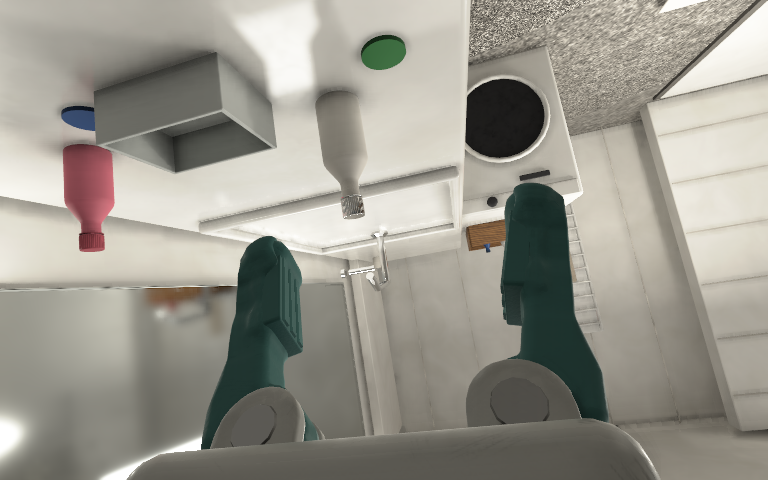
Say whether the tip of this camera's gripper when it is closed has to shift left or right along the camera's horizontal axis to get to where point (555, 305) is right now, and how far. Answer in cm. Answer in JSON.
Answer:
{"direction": "right", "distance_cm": 3.3}

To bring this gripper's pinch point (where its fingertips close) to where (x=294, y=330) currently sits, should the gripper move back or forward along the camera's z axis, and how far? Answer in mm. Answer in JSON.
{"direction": "back", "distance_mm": 23}

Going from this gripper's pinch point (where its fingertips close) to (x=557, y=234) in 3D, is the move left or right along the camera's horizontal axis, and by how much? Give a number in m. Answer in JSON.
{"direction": "right", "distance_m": 0.041}

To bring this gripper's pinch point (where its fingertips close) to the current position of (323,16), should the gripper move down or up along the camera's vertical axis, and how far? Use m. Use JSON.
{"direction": "up", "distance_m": 0.233}

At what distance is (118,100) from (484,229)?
1.978 meters

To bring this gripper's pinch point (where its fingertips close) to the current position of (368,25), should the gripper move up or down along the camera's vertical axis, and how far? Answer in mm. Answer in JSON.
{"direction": "up", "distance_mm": 237}

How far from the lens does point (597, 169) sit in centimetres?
328.3

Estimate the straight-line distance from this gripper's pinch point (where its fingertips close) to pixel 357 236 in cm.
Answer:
164.5

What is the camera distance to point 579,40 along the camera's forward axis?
1.932m

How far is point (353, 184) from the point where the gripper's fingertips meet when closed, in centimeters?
39.1

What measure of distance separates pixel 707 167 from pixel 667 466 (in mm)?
2197

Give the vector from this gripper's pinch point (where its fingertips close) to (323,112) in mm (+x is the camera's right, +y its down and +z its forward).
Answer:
(-90, -180, 380)

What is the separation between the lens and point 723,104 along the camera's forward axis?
9.096 ft

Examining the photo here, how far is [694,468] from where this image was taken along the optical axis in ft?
7.481

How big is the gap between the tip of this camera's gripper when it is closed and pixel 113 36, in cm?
41.1

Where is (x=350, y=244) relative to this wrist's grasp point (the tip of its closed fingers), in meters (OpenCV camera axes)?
(-0.185, 0.026, 1.794)

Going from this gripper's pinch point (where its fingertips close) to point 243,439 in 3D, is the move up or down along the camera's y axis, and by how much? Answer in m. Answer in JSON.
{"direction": "down", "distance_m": 0.039}

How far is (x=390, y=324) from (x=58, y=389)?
2.943m

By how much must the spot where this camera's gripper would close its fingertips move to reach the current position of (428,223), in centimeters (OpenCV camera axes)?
(21.3, -7.9, 159.9)

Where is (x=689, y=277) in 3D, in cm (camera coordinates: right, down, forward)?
(239.3, 29.4, 277.1)
